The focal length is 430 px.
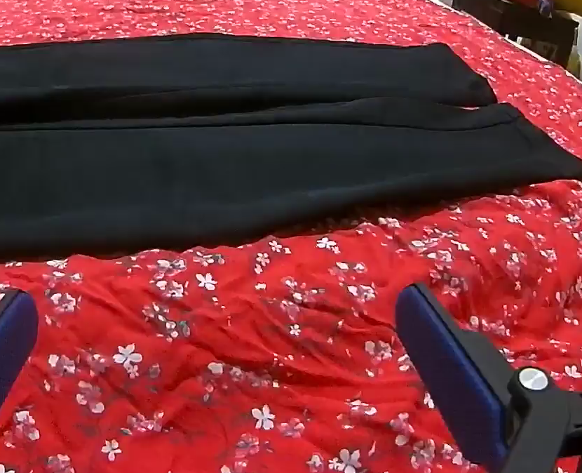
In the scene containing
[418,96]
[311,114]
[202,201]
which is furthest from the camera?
[418,96]

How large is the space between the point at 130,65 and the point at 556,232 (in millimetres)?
381

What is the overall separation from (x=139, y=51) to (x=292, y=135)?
21.8 centimetres

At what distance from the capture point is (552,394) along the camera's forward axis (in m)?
0.067

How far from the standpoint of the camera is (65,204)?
0.218 metres

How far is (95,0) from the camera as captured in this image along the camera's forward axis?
23.98 inches

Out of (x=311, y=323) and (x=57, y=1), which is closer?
(x=311, y=323)

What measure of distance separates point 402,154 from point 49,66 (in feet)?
1.098

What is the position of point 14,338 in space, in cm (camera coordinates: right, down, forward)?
(-6.4, 2.7, 8.6)

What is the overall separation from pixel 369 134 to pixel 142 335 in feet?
0.734

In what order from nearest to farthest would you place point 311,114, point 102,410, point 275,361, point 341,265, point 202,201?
point 102,410 < point 275,361 < point 341,265 < point 202,201 < point 311,114

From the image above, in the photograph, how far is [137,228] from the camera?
20.0 centimetres

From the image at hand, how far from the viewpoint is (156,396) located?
0.489 feet

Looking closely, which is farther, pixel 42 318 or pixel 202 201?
pixel 202 201

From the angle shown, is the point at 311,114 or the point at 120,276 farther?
the point at 311,114

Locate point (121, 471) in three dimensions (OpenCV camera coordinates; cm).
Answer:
(-5.4, 8.5, 12.7)

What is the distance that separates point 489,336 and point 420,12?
0.671 metres

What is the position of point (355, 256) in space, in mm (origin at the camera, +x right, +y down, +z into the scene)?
(31, 10, 206)

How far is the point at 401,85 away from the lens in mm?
394

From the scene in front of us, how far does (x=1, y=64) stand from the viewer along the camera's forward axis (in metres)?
0.343

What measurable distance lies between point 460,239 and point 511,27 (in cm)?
148.7

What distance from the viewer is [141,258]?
18.8 centimetres

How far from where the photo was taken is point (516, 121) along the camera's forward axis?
0.354 meters
